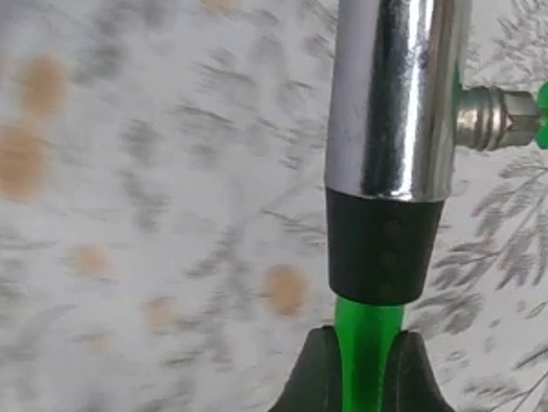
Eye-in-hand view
[request] please estimate depth for the shiny silver barrel @ column 392, row 73
[reply] 120 mm
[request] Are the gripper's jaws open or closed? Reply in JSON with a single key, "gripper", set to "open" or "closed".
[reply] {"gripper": "closed"}
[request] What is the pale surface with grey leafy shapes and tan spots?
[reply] It looks like a cloth or sheet printed with a leaf pattern.
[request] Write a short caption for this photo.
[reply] Shiny metal tool over patterned fabric
